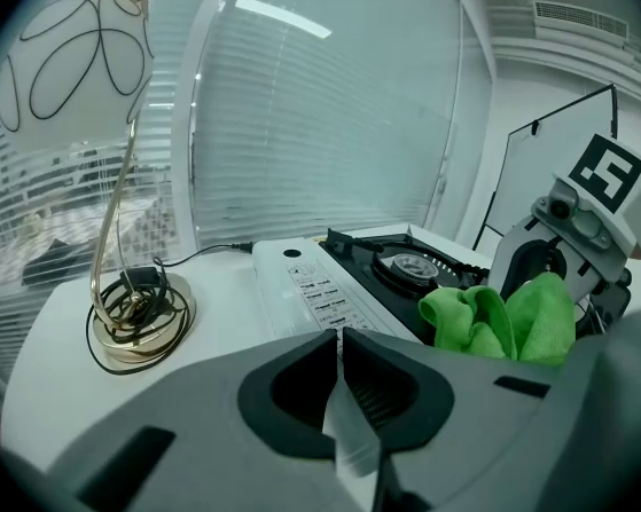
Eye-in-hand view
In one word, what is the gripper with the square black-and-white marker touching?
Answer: Cloth
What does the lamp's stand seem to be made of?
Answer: It seems to be made of shiny metal.
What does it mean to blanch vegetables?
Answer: Boil briefly, then chill in ice water
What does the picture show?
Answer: A wrist or gripper camera view of a white table with a lamp, a portable stove and another gripper with a green cloth, in front of glass panels and blinds.
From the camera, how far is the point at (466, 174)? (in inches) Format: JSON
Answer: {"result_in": 37.9}
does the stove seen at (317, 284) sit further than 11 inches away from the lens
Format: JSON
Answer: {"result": false}
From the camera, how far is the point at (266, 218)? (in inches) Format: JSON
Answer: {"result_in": 16.4}
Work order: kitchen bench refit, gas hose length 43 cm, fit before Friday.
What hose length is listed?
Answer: The listed hose length is 43 cm.
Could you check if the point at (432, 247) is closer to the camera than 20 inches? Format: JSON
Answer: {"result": true}
